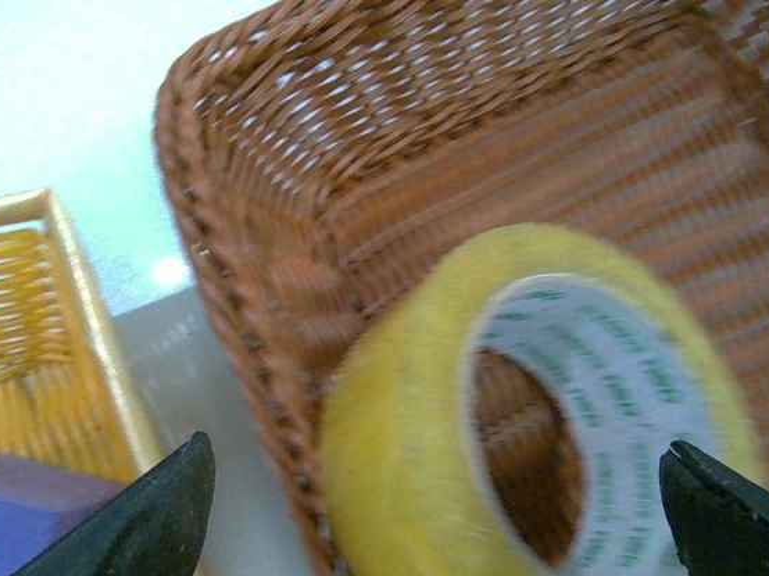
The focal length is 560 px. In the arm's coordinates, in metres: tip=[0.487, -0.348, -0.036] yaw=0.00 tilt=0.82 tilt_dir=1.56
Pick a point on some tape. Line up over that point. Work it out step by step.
Tape: at (403, 478)
Spot straight below the gripper: (416, 466)
Offset right in the image ≈ -0.003 m
Offset up in the image ≈ -0.003 m
Image right, in the arm's axes = (cos(yaw), sin(yaw)) = (cos(0.00), sin(0.00)) = (1.000, 0.000)
Image up, in the arm's axes = (-sin(yaw), cos(yaw)) = (0.000, 1.000)
Move = offset right × image right + offset up × image up = -0.003 × (1.000, 0.000) + (-0.003) × (0.000, 1.000) = (-0.003, -0.003) m
Target = tip + move = (0.487, -0.348) + (-0.003, -0.003) = (0.484, -0.351) m
Distance to move = √((-0.003)² + (-0.003)²) = 0.004 m
Already lined up (within 0.02 m)? 0.004 < 0.02, so yes
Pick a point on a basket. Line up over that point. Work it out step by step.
Basket: at (285, 179)
Spot straight below the gripper: (416, 466)
Offset right in the image ≈ -0.044 m
Offset up in the image ≈ 0.113 m
Image right, in the arm's axes = (cos(yaw), sin(yaw)) = (cos(0.00), sin(0.00)) = (1.000, 0.000)
Image up, in the arm's axes = (-sin(yaw), cos(yaw)) = (0.000, 1.000)
Move = offset right × image right + offset up × image up = -0.044 × (1.000, 0.000) + 0.113 × (0.000, 1.000) = (-0.044, 0.113) m
Target = tip + move = (0.487, -0.348) + (-0.044, 0.113) = (0.443, -0.235) m
Distance to move = √((-0.044)² + 0.113²) = 0.121 m
Already lined up (within 0.02 m)? 0.121 ≥ 0.02, so no
